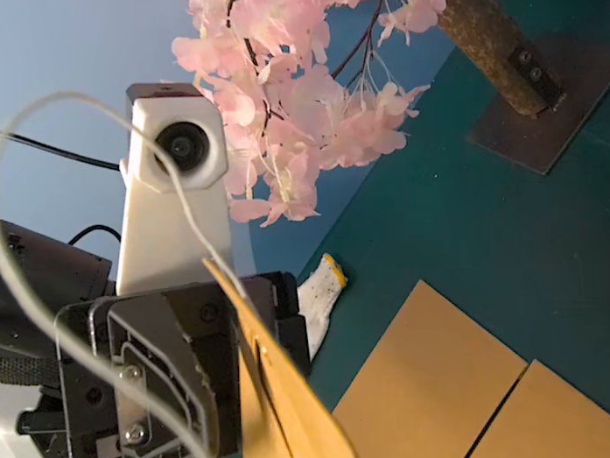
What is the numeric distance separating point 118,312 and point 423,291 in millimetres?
423

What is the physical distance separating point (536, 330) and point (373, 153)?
190 millimetres

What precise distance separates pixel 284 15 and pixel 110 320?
194 millimetres

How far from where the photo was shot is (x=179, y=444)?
0.752 feet

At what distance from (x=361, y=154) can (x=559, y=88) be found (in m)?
0.260

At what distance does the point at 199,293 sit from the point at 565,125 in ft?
1.498

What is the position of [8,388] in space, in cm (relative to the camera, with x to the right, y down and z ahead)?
(-17.8, 9.0, 37.6)

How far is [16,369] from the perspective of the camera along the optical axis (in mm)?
350

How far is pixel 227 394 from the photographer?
228 mm

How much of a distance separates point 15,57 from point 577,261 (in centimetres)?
63.3

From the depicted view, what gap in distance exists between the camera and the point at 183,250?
0.816ft

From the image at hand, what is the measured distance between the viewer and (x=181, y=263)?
250mm

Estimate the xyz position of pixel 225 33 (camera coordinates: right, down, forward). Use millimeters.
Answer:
(-45, -108, 355)

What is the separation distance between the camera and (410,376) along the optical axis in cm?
55.8

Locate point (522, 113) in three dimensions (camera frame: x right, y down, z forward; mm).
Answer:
(230, -113, 597)

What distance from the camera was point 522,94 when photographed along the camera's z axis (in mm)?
573

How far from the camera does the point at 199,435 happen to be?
213mm

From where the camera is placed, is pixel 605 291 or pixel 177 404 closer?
pixel 177 404

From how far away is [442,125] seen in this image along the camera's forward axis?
29.04 inches
